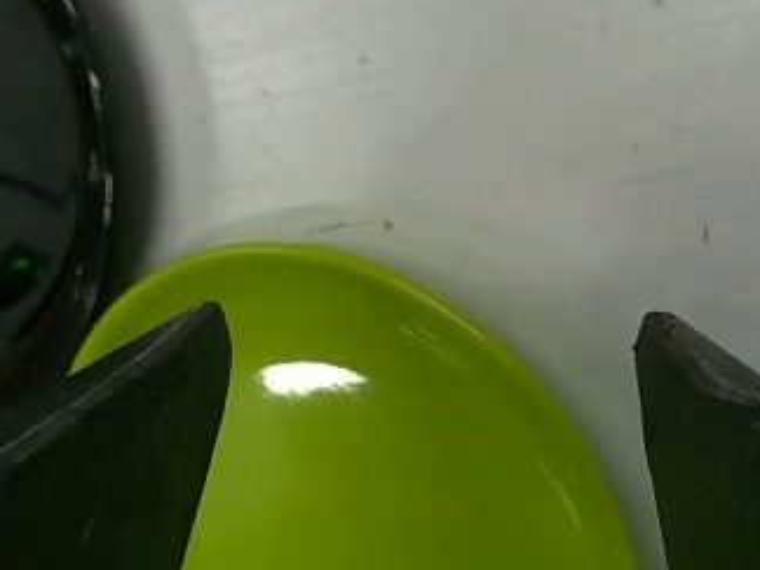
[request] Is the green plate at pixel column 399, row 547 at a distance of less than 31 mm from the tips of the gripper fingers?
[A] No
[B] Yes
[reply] A
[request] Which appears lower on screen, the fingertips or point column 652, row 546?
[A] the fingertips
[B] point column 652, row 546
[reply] B
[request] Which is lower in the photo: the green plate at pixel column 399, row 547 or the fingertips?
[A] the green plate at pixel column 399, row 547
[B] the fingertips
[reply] A
